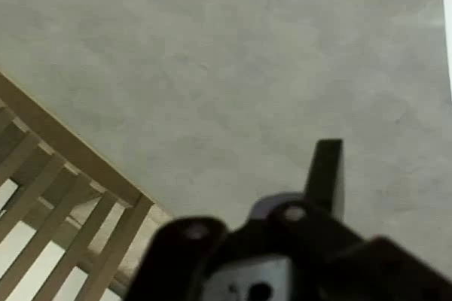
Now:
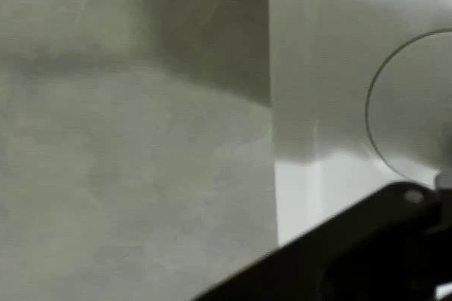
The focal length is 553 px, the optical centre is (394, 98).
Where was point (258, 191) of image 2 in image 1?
[423, 43]
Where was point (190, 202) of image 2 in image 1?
[381, 52]
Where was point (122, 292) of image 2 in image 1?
[344, 106]
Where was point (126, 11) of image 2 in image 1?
out of view
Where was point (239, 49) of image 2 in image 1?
out of view
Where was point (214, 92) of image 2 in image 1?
out of view
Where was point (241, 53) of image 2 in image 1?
out of view
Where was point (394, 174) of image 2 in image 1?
out of view
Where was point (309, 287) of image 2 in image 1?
on the gripper
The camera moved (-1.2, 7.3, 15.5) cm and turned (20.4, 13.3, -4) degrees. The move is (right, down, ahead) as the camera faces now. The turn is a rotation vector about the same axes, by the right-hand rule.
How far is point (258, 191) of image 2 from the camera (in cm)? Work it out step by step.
In image 1: (423, 43)
Lens distortion: small
Without the rotation = (423, 43) rotated by (-20.4, -13.3, 4) degrees = (288, 242)
Disparity in y = 242 - 191 = 51 px
Pixels from centre = 242 - 98 = 144 px
Depth = (focal length * move down - pixels from centre * move ahead) / disparity = (553 * 7.3 - 144 * 15.5) / 51 = (4036.9 - 2232) / 51 = 1804.9 / 51 = 35.4 cm
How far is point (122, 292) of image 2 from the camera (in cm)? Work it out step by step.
In image 1: (344, 106)
Lens distortion: small
Without the rotation = (344, 106) rotated by (-20.4, -13.3, 4) degrees = (191, 311)
Disparity in x = 191 - 122 = 69 px
Pixels from centre = 191 - 394 = -203 px
Depth = (focal length * move right - pixels from centre * move ahead) / disparity = (553 * (-1.2) - (-203) * 15.5) / 69 = (-663.6 - (-3146.5)) / 69 = 2482.9 / 69 = 36.0 cm
